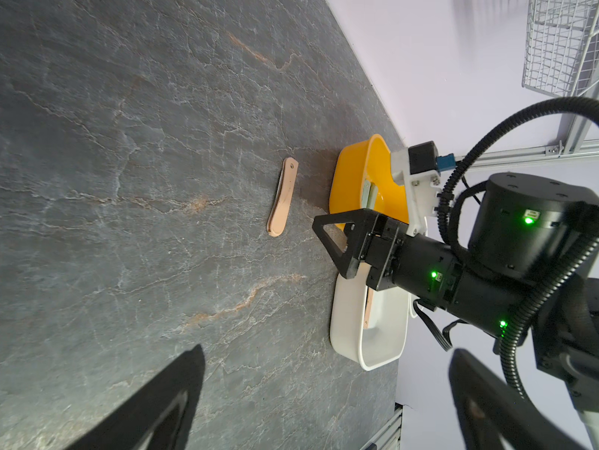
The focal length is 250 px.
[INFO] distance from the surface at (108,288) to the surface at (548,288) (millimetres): 299
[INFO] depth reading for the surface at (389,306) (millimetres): 555
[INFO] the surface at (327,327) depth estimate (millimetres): 418
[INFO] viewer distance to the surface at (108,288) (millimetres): 194
